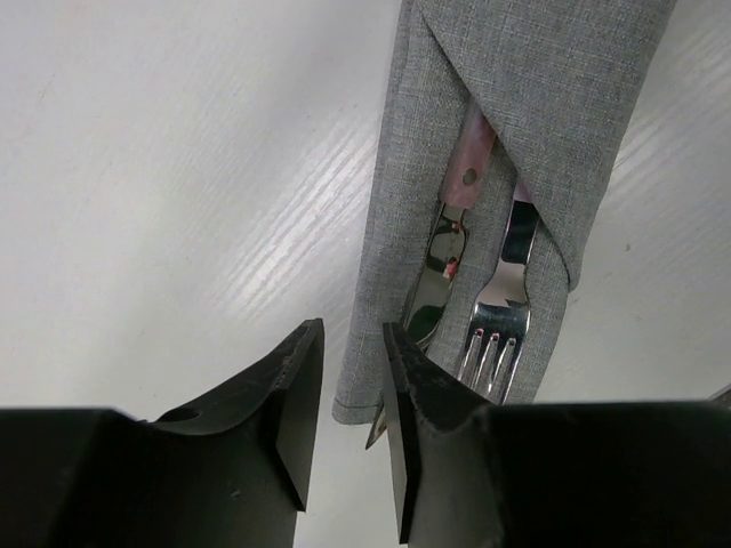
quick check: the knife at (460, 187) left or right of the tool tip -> right
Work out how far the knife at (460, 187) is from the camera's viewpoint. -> 16.7cm
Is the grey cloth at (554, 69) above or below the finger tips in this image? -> above
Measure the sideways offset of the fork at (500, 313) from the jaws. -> 6.0cm to the right
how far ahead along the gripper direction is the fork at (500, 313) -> 2.2cm
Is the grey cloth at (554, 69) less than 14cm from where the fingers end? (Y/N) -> Y
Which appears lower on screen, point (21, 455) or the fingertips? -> point (21, 455)
